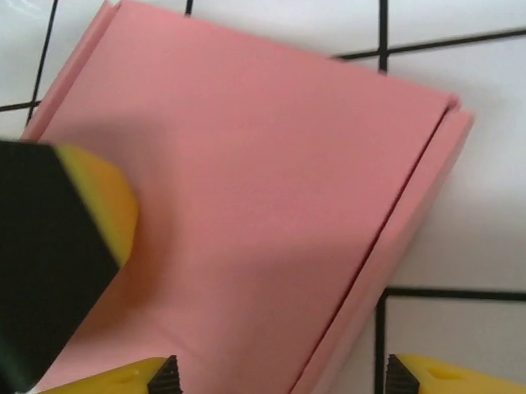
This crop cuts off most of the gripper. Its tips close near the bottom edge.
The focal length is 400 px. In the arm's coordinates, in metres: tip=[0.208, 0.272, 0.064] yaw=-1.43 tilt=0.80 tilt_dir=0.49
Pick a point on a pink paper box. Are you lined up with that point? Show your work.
Pink paper box: at (286, 169)
Going straight down, the gripper lands at: (308, 370)
Error right in the image ≈ -0.002 m
Error up in the image ≈ 0.062 m
Image right, in the arm's axes = (cos(yaw), sin(yaw)) = (cos(-1.43), sin(-1.43)) = (0.140, -0.990)
Image up, in the arm's axes = (-sin(yaw), cos(yaw)) = (0.990, 0.140)
Move = error right · image right + error up · image up = -0.002 · (0.140, -0.990) + 0.062 · (0.990, 0.140) = (0.061, 0.011) m
Target = tip + move = (0.208, 0.272) + (0.061, 0.011) = (0.269, 0.283) m
Length of the move = √(0.061² + 0.011²) = 0.062 m
Lined up (within 0.02 m)? 0.062 ≥ 0.02, so no
